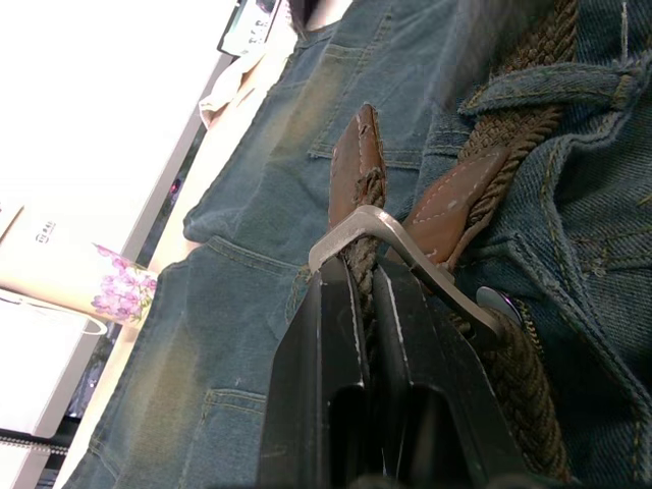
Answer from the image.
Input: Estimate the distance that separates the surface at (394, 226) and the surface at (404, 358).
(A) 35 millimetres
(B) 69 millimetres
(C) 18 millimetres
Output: A
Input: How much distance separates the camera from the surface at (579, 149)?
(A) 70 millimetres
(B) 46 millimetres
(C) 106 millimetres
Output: C
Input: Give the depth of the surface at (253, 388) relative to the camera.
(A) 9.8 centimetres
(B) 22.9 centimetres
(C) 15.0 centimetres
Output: B
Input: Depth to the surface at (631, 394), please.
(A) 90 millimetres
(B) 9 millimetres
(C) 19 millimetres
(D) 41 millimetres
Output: A
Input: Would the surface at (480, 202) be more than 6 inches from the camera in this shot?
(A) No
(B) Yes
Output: A
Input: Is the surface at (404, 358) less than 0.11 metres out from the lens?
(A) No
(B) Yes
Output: B
